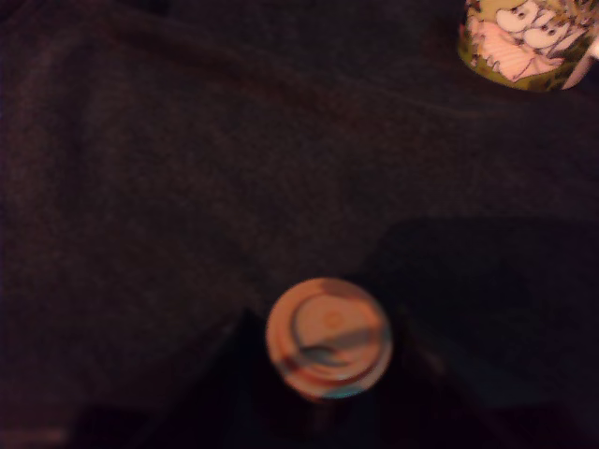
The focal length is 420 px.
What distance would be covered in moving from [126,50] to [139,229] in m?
0.124

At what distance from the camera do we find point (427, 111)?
0.205 meters

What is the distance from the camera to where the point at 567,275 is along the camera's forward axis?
0.495 ft

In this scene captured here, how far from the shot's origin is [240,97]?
209mm

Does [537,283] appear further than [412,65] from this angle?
No

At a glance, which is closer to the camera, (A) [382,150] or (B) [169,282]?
(B) [169,282]

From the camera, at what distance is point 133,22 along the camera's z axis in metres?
0.240

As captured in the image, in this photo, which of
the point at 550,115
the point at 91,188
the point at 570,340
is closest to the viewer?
the point at 570,340

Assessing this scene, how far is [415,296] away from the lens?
144 mm

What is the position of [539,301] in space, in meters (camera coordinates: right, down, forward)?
(0.081, 0.026, 0.144)

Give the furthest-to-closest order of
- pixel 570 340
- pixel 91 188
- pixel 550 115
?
1. pixel 550 115
2. pixel 91 188
3. pixel 570 340

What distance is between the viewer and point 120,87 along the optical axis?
0.211 m

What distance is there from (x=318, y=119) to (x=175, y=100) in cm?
7.0

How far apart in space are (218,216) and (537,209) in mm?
126

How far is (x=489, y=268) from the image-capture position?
0.151 m

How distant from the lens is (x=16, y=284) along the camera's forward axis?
142 millimetres

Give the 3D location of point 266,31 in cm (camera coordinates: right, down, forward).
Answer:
(-1.9, -11.5, 25.3)

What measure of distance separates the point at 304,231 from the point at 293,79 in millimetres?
95

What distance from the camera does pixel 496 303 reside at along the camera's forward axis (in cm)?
14.3

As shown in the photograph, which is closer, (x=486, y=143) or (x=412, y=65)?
(x=486, y=143)

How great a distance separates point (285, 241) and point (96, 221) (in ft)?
0.233

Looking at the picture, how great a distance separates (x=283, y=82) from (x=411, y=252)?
0.113 meters

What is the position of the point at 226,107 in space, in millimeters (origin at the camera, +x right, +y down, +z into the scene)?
(-34, -57, 205)
